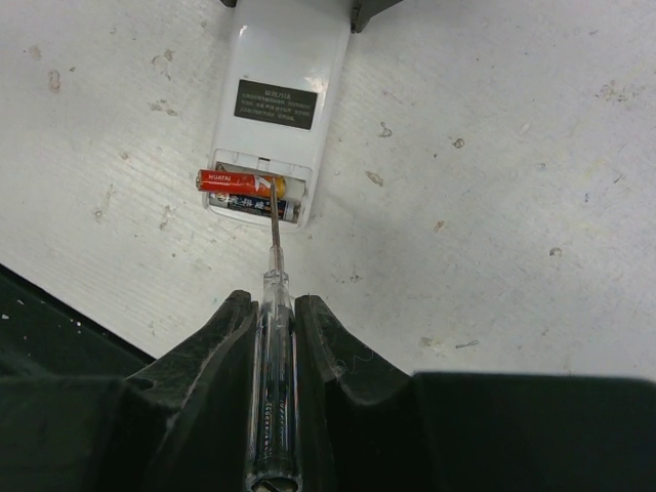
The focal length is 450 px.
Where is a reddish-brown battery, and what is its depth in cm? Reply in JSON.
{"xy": [215, 181], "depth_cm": 21.2}
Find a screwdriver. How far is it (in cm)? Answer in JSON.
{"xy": [273, 450], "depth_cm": 9.8}
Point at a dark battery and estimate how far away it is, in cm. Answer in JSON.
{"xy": [237, 202], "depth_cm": 22.3}
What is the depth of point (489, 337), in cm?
24.6
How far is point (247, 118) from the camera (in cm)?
21.1
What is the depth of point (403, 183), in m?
0.231
